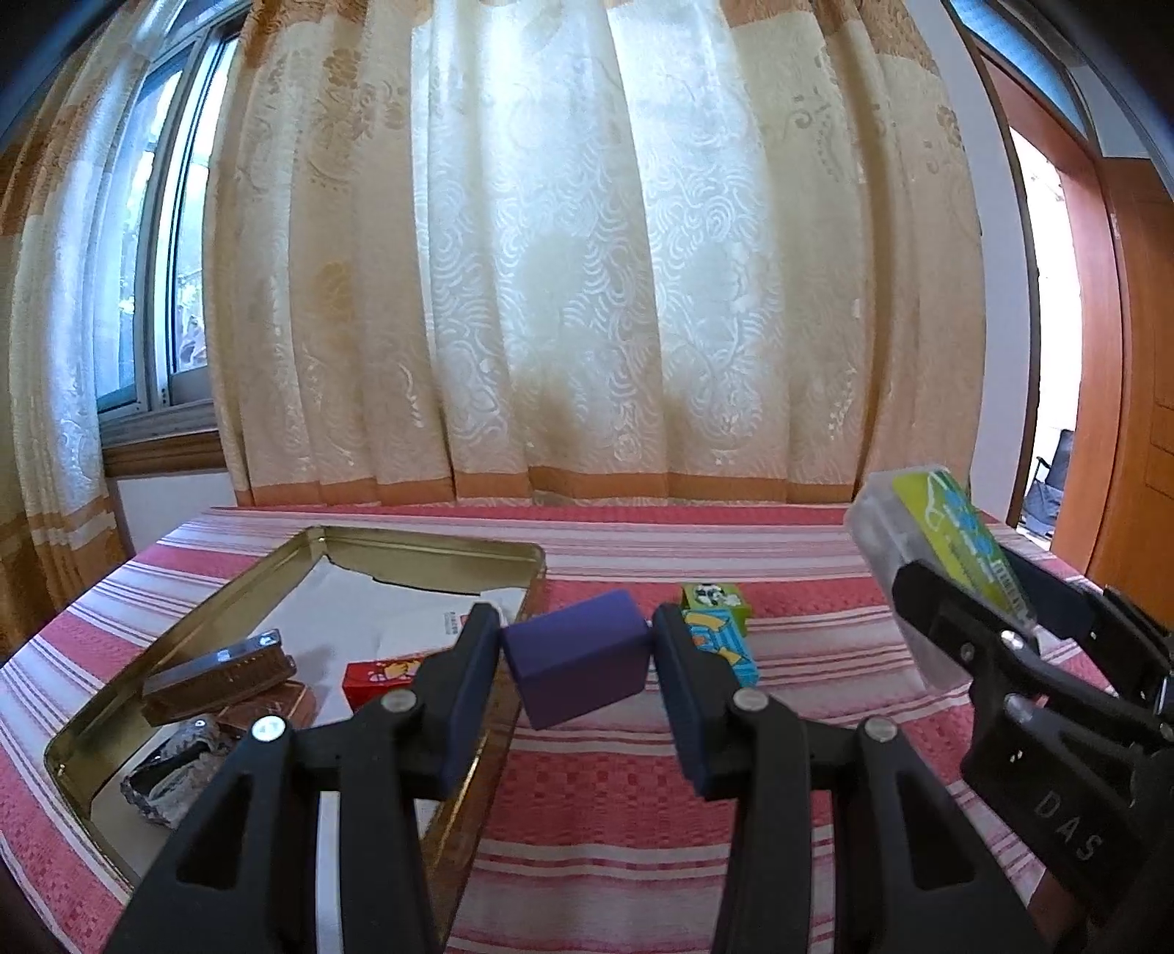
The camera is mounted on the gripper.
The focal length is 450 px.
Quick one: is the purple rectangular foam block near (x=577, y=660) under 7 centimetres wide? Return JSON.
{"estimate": true}
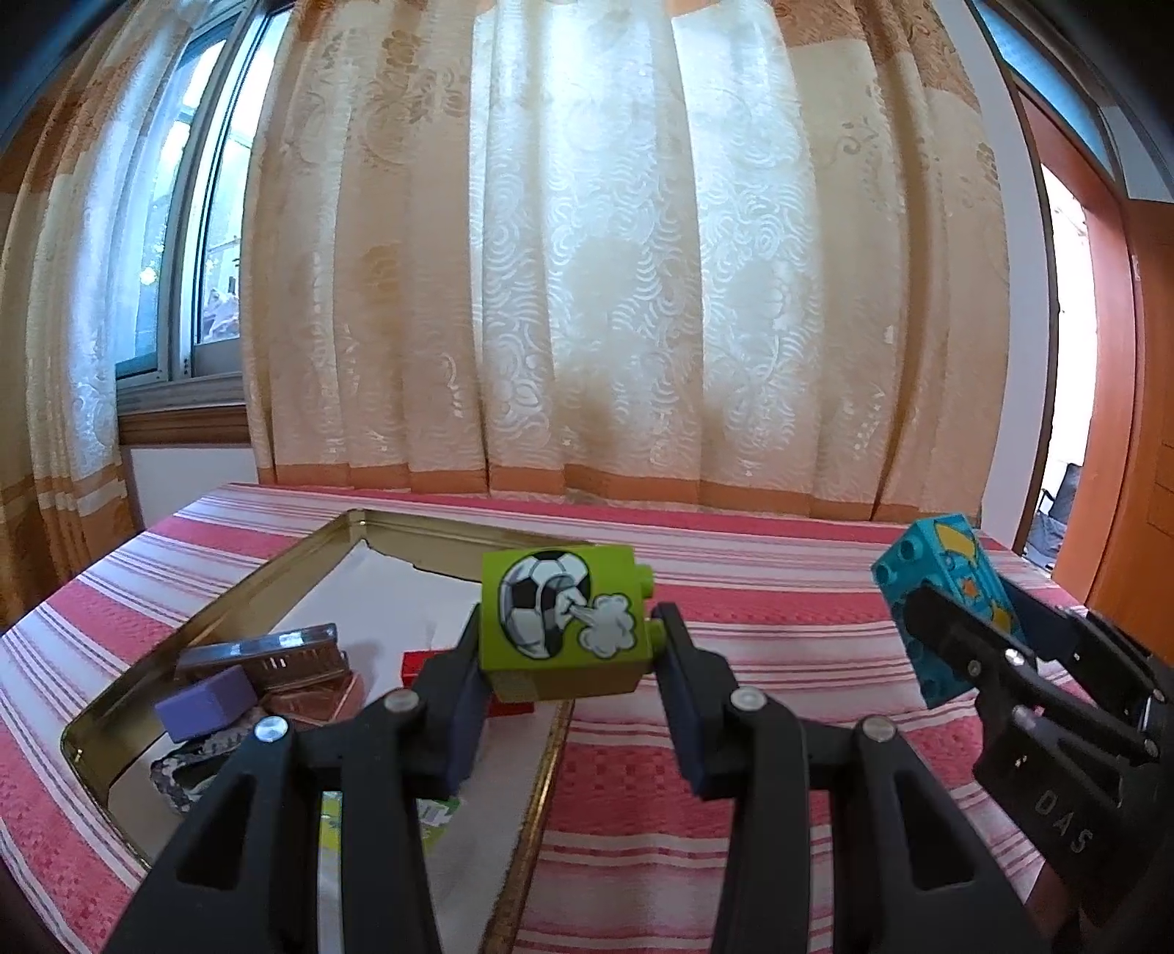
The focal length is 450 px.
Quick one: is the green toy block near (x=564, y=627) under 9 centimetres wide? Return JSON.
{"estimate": true}
